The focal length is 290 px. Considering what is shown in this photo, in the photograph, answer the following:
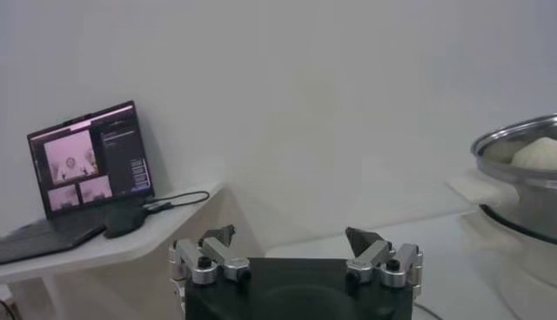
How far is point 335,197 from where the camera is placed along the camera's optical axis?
70.1 cm

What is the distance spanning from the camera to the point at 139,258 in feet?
2.737

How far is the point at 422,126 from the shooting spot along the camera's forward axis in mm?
636

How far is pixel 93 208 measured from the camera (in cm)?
75.7

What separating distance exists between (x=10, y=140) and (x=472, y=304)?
46.59 inches

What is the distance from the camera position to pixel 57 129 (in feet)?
2.538

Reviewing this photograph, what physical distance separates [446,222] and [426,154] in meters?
0.155

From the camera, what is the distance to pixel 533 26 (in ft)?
1.852

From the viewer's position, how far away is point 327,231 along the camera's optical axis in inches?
28.32

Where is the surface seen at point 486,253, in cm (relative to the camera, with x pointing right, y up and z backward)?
(36.0, -16.0, -49.2)

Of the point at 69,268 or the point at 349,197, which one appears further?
the point at 349,197

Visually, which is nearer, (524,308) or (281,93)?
(524,308)

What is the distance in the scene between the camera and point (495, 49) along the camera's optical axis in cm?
58.3

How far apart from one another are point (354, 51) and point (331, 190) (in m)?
0.323

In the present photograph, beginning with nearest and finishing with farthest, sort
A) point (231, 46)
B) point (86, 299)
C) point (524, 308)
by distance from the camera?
1. point (524, 308)
2. point (231, 46)
3. point (86, 299)

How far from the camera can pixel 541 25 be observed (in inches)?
22.09

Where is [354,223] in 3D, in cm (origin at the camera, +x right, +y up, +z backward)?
(18.4, -15.4, -70.3)

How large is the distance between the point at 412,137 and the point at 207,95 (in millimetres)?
496

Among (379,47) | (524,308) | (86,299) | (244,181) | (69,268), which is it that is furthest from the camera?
(86,299)

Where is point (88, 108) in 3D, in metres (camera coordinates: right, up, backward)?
(-0.524, 0.145, -0.776)

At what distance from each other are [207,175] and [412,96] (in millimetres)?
528

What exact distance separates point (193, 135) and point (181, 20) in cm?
27.9

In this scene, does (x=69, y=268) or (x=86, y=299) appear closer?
(x=69, y=268)
